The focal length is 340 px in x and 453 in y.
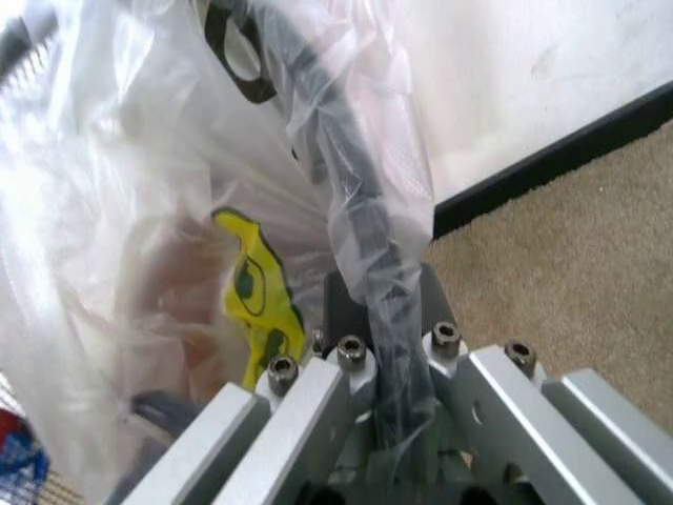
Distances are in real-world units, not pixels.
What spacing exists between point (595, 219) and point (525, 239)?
0.09 metres

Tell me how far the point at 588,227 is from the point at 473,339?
19.5cm

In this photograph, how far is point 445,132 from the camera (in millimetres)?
462

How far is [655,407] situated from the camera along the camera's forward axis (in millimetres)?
351

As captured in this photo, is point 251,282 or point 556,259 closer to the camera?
point 251,282

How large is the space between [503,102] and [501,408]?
45.8 centimetres

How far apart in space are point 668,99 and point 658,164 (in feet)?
0.23

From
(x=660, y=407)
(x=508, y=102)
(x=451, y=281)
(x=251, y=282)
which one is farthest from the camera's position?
(x=451, y=281)

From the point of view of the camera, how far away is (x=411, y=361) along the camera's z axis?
0.09m

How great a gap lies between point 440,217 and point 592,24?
0.836 ft

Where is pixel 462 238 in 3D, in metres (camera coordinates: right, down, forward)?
(0.205, -0.021, 0.542)

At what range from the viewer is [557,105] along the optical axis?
45.8cm

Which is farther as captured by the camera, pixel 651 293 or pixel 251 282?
pixel 651 293

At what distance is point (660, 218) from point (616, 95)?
5.35 inches

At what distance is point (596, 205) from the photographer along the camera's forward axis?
471 mm

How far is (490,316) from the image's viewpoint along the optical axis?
18.49 inches

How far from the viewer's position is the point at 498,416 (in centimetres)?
7.2

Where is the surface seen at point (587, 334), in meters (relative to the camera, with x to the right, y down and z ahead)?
(0.307, 0.071, 0.408)

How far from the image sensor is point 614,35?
414 millimetres

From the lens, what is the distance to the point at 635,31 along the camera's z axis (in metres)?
0.41

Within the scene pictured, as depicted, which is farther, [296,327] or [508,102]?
[508,102]

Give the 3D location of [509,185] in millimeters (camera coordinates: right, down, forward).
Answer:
(268, -80, 516)

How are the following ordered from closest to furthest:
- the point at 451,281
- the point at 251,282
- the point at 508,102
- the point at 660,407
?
the point at 251,282, the point at 660,407, the point at 508,102, the point at 451,281
